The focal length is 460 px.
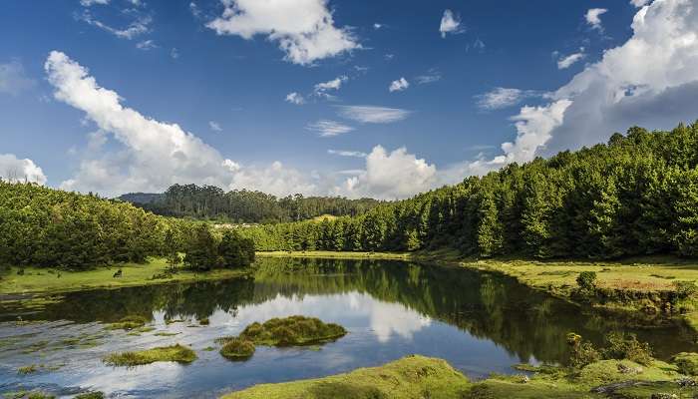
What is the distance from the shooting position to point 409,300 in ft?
246

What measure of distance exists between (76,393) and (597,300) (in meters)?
58.3

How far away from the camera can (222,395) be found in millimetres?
30734

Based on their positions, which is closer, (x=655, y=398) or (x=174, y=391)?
(x=655, y=398)

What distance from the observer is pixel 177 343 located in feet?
149

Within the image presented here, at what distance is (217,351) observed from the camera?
4384 centimetres

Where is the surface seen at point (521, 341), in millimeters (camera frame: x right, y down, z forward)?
(16637, 13743, 44344)

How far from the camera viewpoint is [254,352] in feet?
142

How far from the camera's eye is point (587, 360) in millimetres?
33875

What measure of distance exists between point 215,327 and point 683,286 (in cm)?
5464

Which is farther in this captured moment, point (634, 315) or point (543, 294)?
point (543, 294)

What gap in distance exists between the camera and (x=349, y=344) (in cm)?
4625

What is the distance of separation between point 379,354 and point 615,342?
19.3m

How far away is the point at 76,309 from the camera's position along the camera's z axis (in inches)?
2714

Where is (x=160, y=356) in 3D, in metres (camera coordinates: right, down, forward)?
(-17.07, 14.18, 41.41)

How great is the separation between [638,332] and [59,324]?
64828 mm

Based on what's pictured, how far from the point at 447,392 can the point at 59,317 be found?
56.0m

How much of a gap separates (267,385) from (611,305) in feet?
152

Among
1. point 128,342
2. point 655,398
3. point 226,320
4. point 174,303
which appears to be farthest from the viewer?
point 174,303

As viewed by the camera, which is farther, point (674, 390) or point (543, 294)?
point (543, 294)

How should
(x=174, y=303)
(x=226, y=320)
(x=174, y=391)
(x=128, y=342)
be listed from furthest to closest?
(x=174, y=303) → (x=226, y=320) → (x=128, y=342) → (x=174, y=391)

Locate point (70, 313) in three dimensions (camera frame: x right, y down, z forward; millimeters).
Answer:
(-39665, 16249, 65250)

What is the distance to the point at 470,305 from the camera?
217ft
